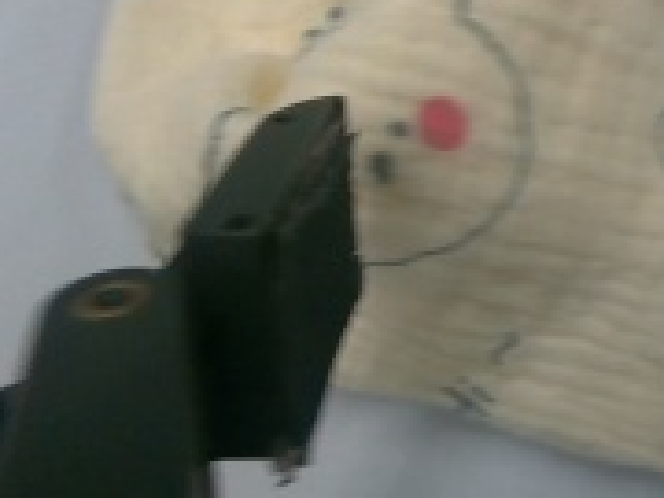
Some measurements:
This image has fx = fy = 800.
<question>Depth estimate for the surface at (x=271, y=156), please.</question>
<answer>9.2 centimetres</answer>
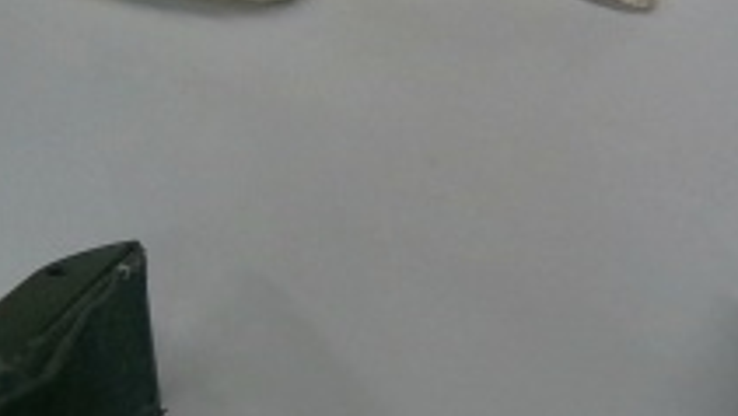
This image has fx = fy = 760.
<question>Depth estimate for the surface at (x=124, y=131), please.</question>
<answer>11.0 centimetres</answer>
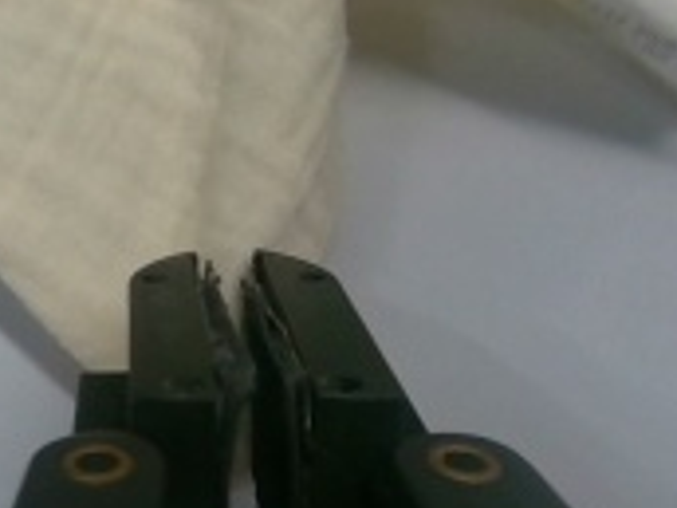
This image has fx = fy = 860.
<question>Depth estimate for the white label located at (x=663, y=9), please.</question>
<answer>12.6 centimetres</answer>
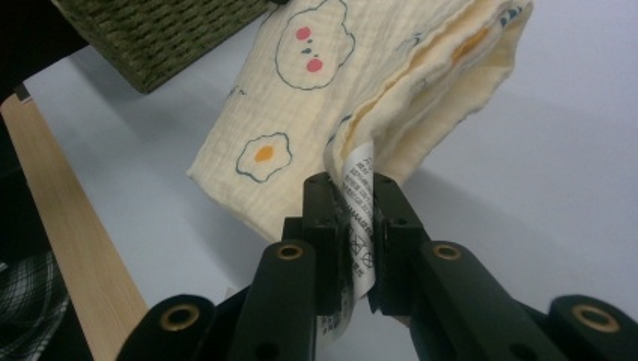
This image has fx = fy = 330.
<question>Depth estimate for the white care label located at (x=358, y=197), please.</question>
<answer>8.6 centimetres</answer>
